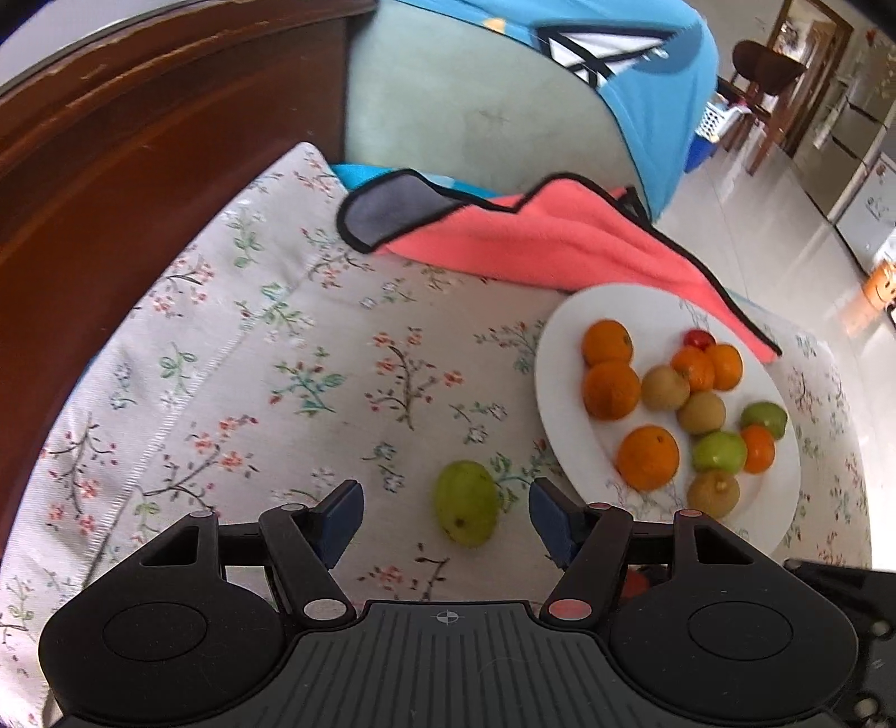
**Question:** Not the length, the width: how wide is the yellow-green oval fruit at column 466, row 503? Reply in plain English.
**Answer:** For the yellow-green oval fruit at column 466, row 503, the width is 1.2 inches.

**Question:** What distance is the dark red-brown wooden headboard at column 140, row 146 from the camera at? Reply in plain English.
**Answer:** From where the picture was taken, the dark red-brown wooden headboard at column 140, row 146 is about 5.6 inches away.

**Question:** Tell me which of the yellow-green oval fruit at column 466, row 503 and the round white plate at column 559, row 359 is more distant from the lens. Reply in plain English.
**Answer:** When the yellow-green oval fruit at column 466, row 503 and the round white plate at column 559, row 359 are compared by camera distance, the farther is the round white plate.

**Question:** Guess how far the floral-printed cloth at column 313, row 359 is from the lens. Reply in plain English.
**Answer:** The distance from the camera to the floral-printed cloth at column 313, row 359 is 8.7 inches.

